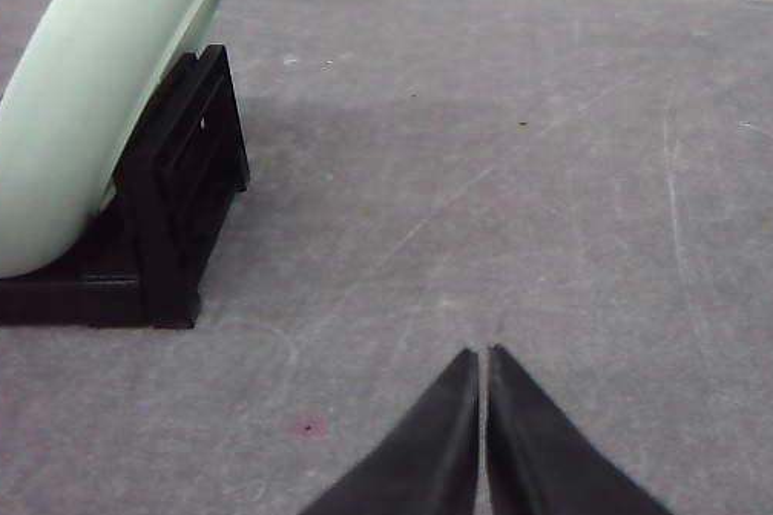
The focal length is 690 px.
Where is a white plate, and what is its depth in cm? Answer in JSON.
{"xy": [138, 0], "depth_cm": 21.1}
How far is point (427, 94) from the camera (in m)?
0.485
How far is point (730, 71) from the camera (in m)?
0.539
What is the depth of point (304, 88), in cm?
48.7
